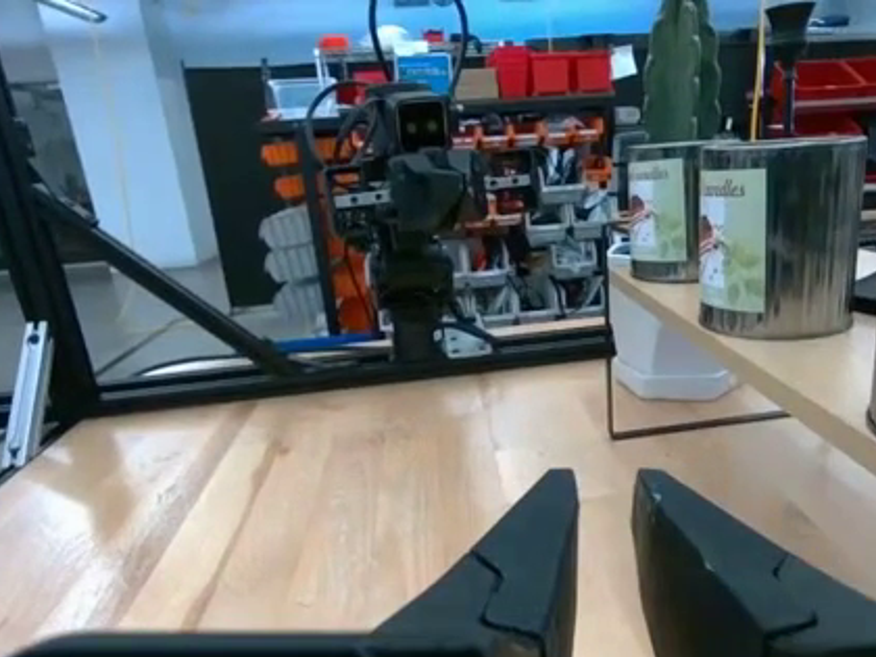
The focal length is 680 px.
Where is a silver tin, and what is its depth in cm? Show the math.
Pixel: (816, 165)
Endpoints: (781, 336), (784, 140)
Span in the image = sqrt((784 - 781)^2 + (336 - 140)^2) = 196 px
True span: about 8.9 cm
Depth = focal length * true span / span in the image = 680 * 8.9 / 196 = 30.9 cm
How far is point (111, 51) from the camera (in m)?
4.20
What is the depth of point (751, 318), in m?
0.32
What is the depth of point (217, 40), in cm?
424.4
